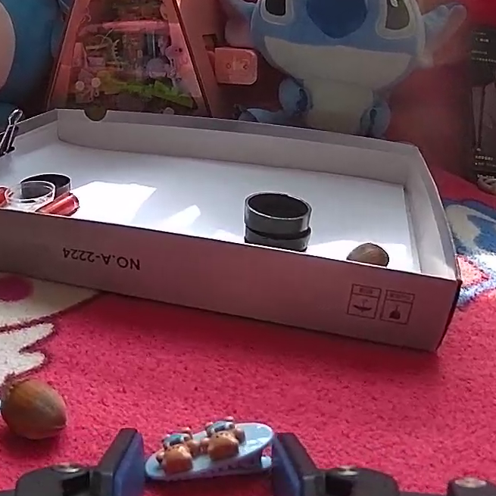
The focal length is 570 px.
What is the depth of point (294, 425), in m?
0.187
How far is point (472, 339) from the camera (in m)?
0.232
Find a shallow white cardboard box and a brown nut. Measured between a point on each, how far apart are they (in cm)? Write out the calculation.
Shallow white cardboard box: pixel (160, 186), depth ~ 37.4 cm
Brown nut: pixel (33, 408), depth ~ 17.2 cm
Offset in the image plane ~ 11.6 cm
Depth offset = 37.4 - 17.2 = 20.2 cm
Distance = sqrt(offset in the image plane**2 + depth offset**2) = sqrt(11.6**2 + 20.2**2) = 23.3 cm
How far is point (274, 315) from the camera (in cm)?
23.7
